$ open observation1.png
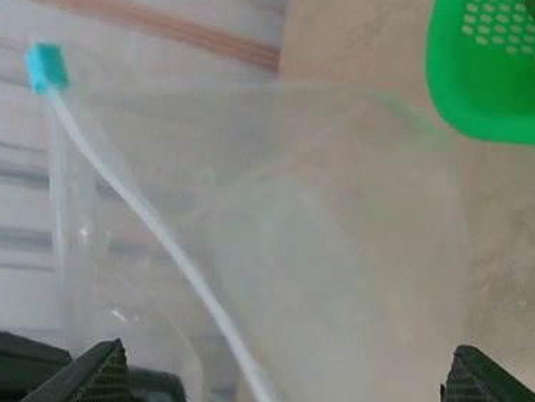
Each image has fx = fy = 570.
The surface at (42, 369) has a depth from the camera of 18.6 centimeters.
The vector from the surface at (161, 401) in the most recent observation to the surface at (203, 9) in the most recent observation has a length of 67.2 centimeters.
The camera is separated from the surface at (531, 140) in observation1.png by 28.9 centimeters.
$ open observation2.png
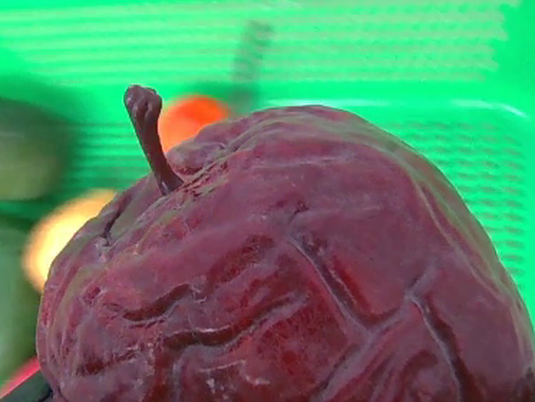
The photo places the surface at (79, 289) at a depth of 7.5 centimeters.
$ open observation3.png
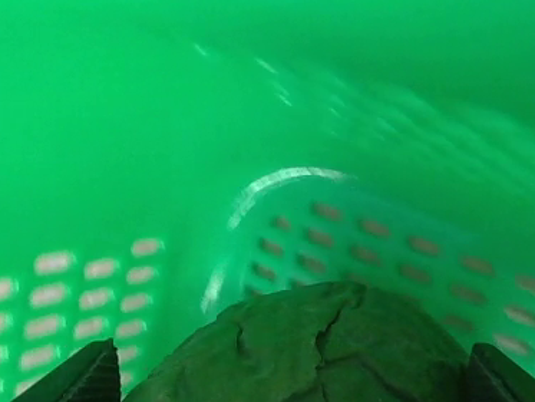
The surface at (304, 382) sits 8.1 centimeters from the camera.
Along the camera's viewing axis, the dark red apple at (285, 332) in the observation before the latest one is 6.6 centimeters out.
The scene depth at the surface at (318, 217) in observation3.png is 13.0 centimeters.
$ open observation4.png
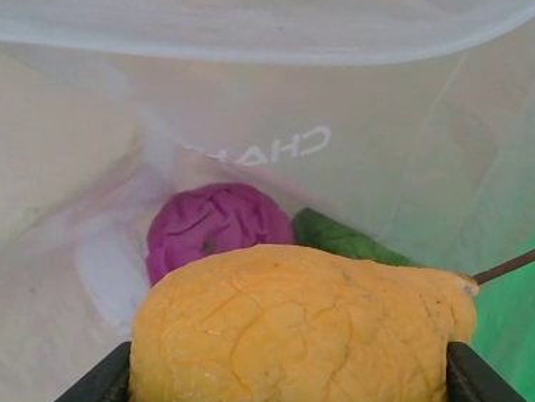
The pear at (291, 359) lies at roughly 8.2 centimeters from the camera.
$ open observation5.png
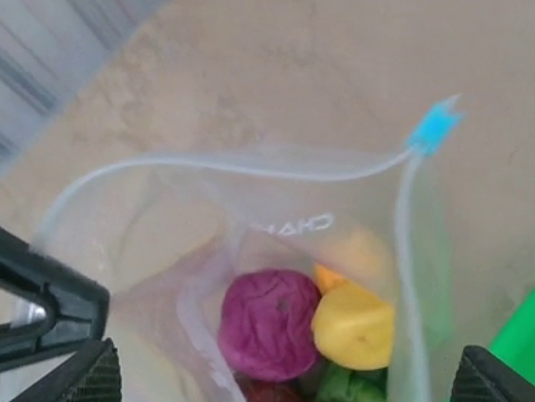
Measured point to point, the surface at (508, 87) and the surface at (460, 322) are 21.5 centimeters apart.
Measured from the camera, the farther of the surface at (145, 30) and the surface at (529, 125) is the surface at (145, 30).
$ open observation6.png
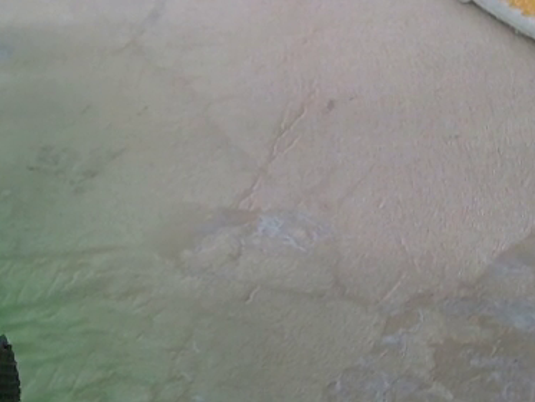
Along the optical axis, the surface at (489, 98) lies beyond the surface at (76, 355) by 3.6 centimeters.
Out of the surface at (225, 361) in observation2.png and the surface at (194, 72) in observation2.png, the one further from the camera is the surface at (194, 72) in observation2.png.
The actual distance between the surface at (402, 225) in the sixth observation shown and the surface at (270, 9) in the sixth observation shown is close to 12.4 centimeters.
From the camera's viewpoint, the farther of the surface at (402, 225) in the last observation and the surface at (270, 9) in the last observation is the surface at (270, 9) in the last observation.
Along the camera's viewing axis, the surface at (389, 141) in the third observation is 11.9 centimeters out.
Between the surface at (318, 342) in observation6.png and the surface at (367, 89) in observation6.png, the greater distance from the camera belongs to the surface at (367, 89) in observation6.png.
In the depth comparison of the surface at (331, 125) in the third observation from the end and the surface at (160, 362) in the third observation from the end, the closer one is the surface at (160, 362) in the third observation from the end.
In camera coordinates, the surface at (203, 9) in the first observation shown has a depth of 77.0 centimeters.
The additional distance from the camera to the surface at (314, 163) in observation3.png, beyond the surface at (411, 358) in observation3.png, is 3.8 centimeters.
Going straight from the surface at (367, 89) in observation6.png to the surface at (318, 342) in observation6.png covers 10.0 centimeters.
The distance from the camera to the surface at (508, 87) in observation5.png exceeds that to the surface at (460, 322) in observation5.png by 6.5 centimeters.
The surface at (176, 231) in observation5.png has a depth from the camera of 52.7 centimeters.
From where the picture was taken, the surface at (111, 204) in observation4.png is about 39.9 centimeters away.
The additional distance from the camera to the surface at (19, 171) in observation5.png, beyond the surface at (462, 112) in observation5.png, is 11.6 centimeters.
